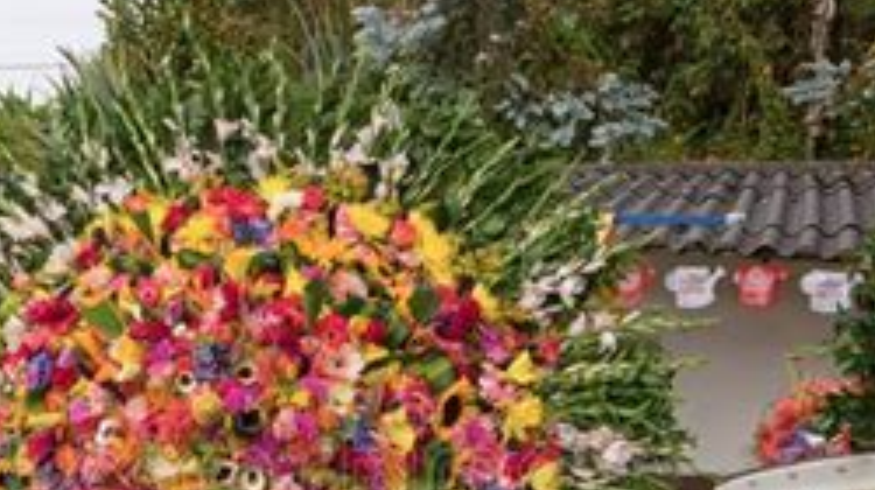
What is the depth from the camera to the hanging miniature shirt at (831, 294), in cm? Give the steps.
Opposite edges: (799, 284), (855, 284)
Physical size parallel to the image plane ≈ 32.0 cm
Size in the image = 855 − 799 = 56 px
Focal length ≈ 1760 px
Depth = focal length × physical size ÷ size in the image = 1760 × 32.0 ÷ 56 = 1005.7 cm
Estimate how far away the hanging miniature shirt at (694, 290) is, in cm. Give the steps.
Opposite edges: (666, 276), (724, 276)
Physical size parallel to the image plane ≈ 32.8 cm
Size in the image = 724 − 666 = 58 px
Depth = focal length × physical size ÷ size in the image = 1760 × 32.8 ÷ 58 = 995.3 cm
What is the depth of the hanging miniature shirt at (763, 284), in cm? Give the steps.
Opposite edges: (734, 276), (786, 276)
Physical size parallel to the image plane ≈ 30.0 cm
Size in the image = 786 − 734 = 52 px
Depth = focal length × physical size ÷ size in the image = 1760 × 30.0 ÷ 52 = 1015.4 cm
